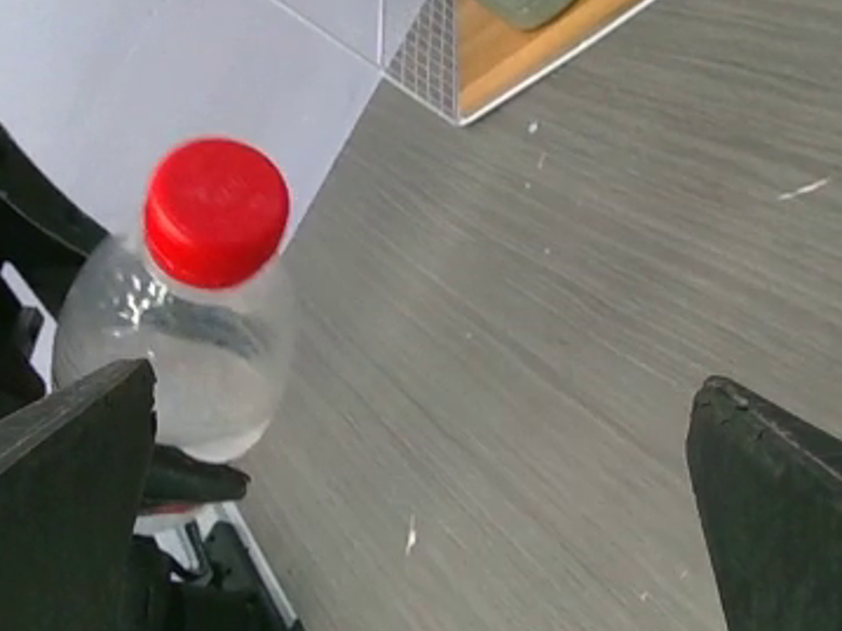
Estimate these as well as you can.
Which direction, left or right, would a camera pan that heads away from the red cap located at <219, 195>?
right
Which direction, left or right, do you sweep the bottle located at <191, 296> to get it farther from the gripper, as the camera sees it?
left
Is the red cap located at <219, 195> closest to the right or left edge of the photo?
left
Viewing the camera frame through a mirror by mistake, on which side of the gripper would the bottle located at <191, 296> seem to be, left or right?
right
